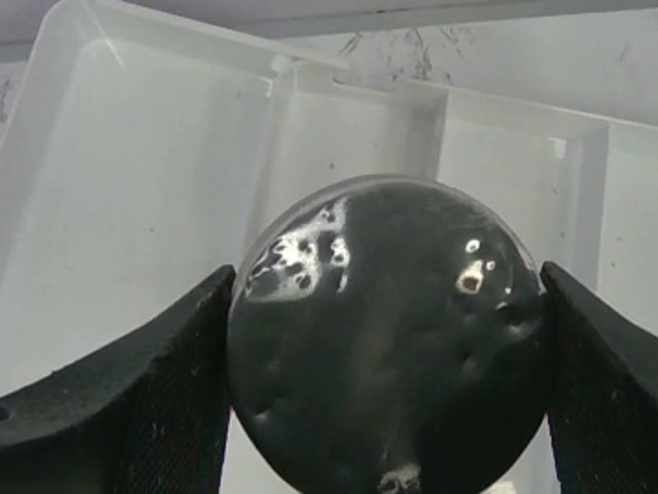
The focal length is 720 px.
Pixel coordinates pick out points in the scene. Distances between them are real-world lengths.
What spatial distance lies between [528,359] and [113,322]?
0.259 m

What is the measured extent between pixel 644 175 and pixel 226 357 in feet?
0.996

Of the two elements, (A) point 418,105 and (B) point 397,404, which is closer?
(B) point 397,404

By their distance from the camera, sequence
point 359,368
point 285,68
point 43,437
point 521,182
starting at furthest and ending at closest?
point 521,182, point 285,68, point 359,368, point 43,437

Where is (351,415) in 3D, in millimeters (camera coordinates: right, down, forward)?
(4, 27, 117)

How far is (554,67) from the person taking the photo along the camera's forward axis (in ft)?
1.224

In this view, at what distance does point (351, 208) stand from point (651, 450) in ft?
0.192

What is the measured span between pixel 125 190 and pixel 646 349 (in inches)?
11.54

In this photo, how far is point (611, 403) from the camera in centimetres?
9.3

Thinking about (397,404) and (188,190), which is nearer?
(397,404)

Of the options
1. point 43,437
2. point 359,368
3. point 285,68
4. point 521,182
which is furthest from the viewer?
point 521,182

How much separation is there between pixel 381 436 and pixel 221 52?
0.867 ft

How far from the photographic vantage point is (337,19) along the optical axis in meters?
0.375

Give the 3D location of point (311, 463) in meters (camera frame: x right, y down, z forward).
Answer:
(-0.002, 0.034, 0.118)

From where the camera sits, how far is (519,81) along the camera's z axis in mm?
371

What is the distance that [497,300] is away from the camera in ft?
0.382

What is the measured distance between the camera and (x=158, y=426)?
0.329 ft

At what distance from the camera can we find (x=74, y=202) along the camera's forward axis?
0.348 meters

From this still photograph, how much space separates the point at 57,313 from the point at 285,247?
0.253m

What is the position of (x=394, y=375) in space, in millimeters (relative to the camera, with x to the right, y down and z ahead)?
(11, 20, 116)

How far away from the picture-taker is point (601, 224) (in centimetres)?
35.5

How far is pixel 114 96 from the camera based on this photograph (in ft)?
1.169

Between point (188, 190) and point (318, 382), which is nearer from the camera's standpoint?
point (318, 382)
